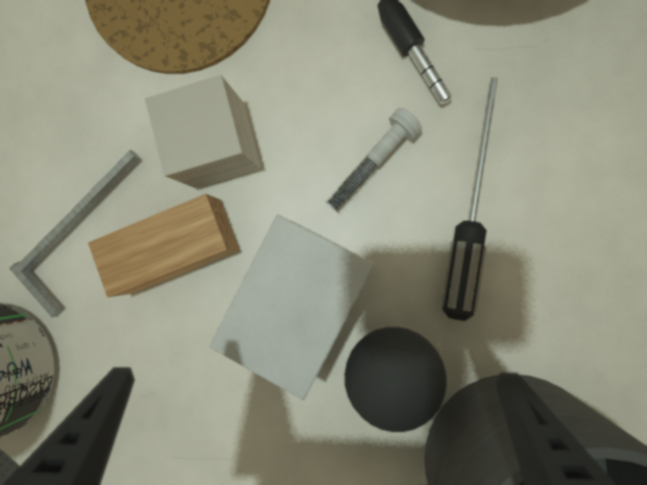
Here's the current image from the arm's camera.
Query: I'm checking: the bolt at pixel (378,155) further than 10 cm from the camera?
Result: yes
Query: need distance the spot at pixel (126,37) to the block at pixel (202,132)
Measure in cm. A rough figure will do.
Result: roughly 8 cm
Query: Which is farther out, the hex key at pixel (63,229) or the ball at pixel (395,379)?
Result: the hex key
Query: Distance, the screwdriver at pixel (469,241) to the bolt at pixel (378,155) in cm? A rough figure will do.
Result: roughly 6 cm
Query: What's the distance to the spot at pixel (1,116) from the camera position in cm? A rough figure will do.
Result: roughly 24 cm
Query: What is the depth value of the plug at pixel (411,43) in cm? A rough figure will do.
Result: roughly 21 cm
